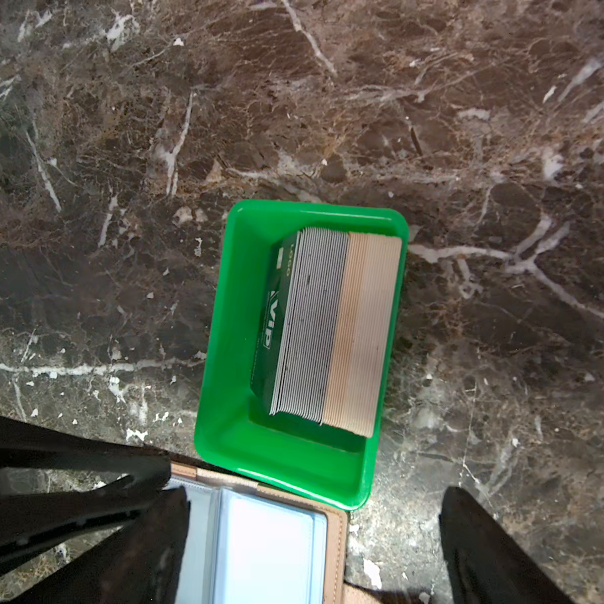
Input: How far in the gripper's pointing direction does the credit cards at column 328, row 330 lie beyond the fingertips?
Output: 0.076m
Input: how much left or right till im lined up with the credit cards at column 328, row 330
Output: 0.010m right
